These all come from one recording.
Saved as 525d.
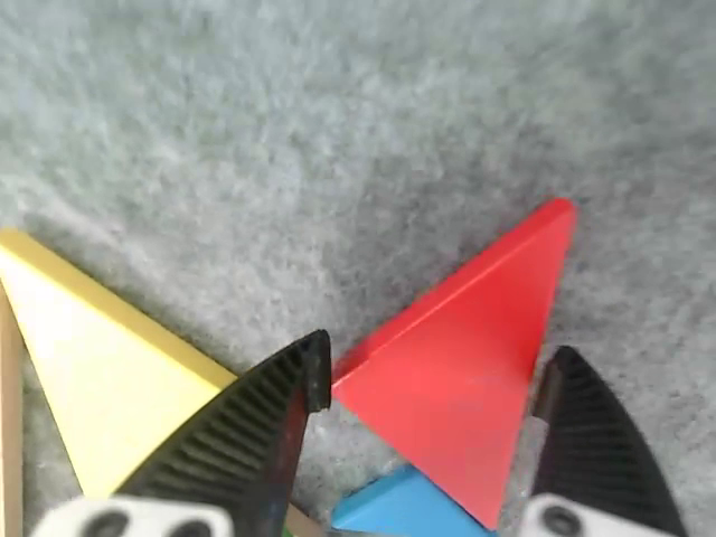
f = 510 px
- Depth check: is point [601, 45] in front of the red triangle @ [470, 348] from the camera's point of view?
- yep
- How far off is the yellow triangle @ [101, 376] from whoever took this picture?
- 12.6cm
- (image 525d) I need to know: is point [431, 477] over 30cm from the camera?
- nope
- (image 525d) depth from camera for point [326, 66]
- 9.5cm
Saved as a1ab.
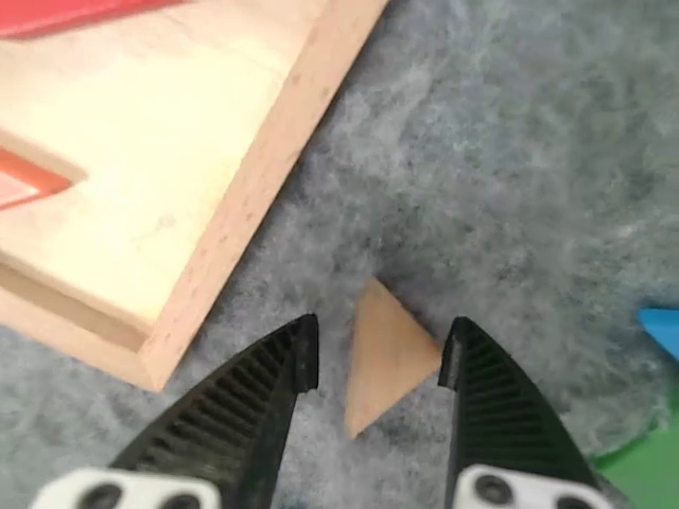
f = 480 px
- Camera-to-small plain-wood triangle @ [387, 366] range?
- 12.9cm
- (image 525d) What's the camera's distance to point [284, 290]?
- 11.8cm
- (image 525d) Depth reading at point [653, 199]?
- 10.4cm
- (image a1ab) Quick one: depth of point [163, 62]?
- 10.5cm
